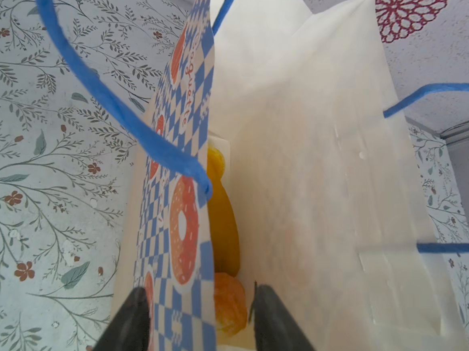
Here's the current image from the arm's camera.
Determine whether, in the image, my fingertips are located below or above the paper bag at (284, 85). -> below
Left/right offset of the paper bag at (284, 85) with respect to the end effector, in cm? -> 8.6 cm to the right
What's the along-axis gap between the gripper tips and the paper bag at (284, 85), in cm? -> around 21.2 cm
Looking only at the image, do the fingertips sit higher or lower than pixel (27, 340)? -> higher
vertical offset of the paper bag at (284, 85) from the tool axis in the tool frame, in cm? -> 1.7 cm up
